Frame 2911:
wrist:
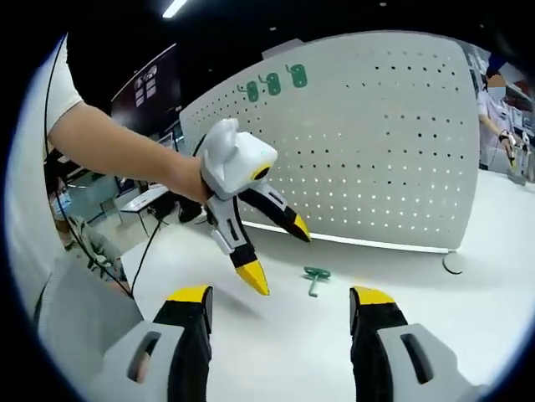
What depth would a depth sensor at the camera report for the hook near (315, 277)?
Measured from the camera, the hook near (315, 277) is 258 mm away.
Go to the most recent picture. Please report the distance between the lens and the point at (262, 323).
The camera is separated from the point at (262, 323) by 202 mm.
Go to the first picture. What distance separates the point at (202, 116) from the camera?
The image puts the point at (202, 116) at a depth of 396 mm.
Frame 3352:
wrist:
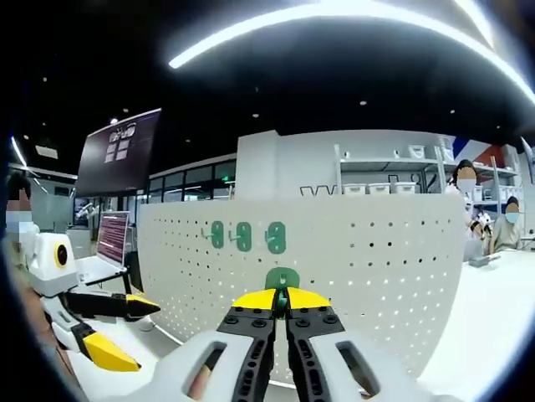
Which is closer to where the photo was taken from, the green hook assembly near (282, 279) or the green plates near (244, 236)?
Checking the green hook assembly near (282, 279) against the green plates near (244, 236), the one with less depth is the green hook assembly.
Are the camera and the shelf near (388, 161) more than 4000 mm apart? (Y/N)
N
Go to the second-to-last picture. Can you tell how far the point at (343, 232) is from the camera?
Looking through the camera, the point at (343, 232) is about 325 mm away.
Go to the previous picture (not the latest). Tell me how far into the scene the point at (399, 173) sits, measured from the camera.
From the lens, the point at (399, 173) is about 222 mm away.
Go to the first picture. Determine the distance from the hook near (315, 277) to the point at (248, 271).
The hook near (315, 277) and the point at (248, 271) sit about 123 mm from each other.
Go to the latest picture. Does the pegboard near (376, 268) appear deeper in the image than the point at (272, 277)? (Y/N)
Y
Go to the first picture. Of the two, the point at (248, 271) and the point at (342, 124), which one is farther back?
Of the point at (248, 271) and the point at (342, 124), the camera is farther from the point at (342, 124).
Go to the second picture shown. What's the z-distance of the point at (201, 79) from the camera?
The distance between the camera and the point at (201, 79) comes out to 1652 mm.
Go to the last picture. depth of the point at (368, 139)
In camera coordinates, the point at (368, 139) has a depth of 2488 mm.
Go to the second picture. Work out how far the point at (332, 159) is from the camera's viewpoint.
From the lens, the point at (332, 159) is about 2679 mm away.
